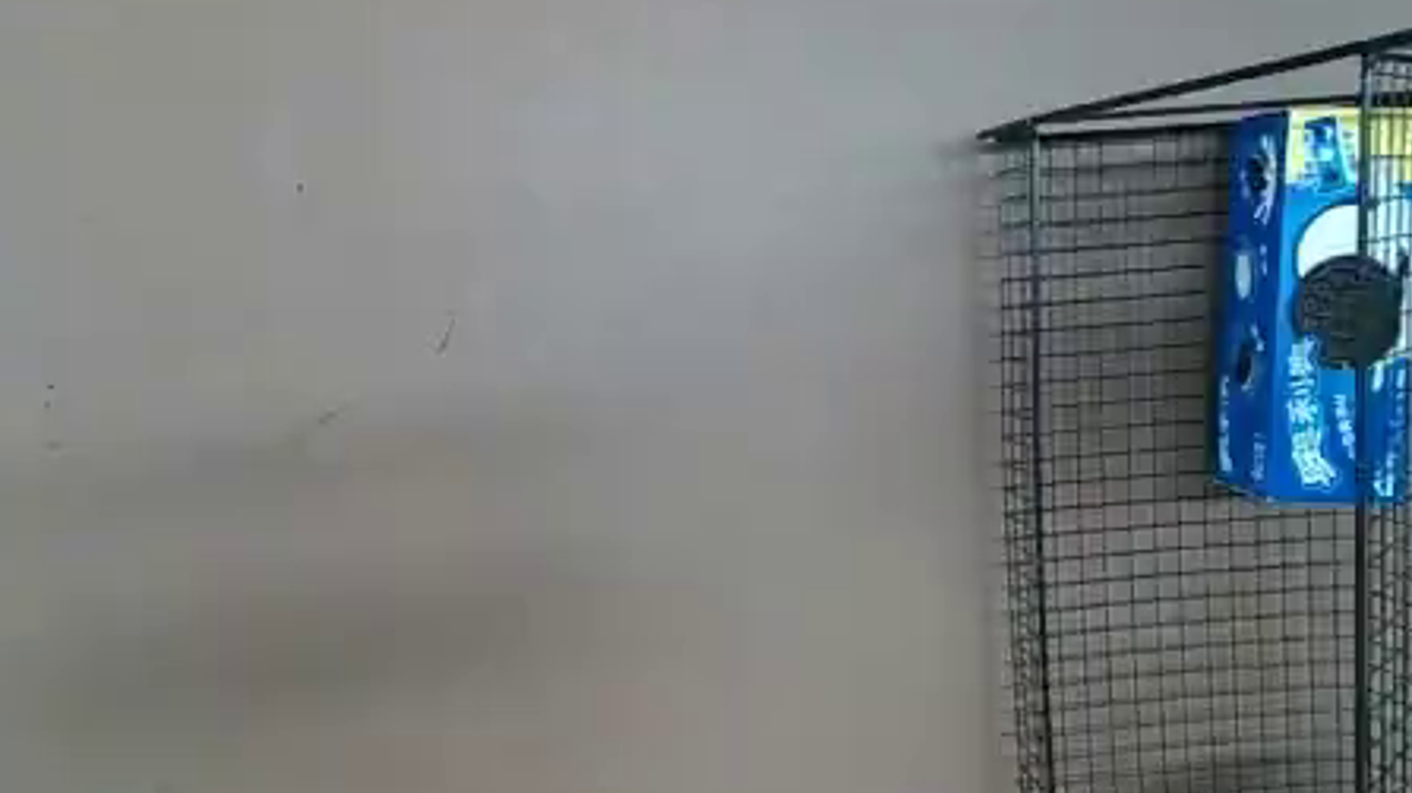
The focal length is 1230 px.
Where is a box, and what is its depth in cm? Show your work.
Position in the image: (1315, 311)
Opposite edges: (1308, 499), (1331, 108)
Size in the image = √((1331 - 1308)² + (499 - 108)²) = 392 px
Physical size ≈ 17.0 cm
Distance from the camera = focal length · physical size / size in the image = 1230 · 17.0 / 392 = 53.3 cm
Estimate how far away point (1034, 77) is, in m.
0.580
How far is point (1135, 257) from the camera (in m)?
0.588
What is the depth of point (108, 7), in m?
0.569
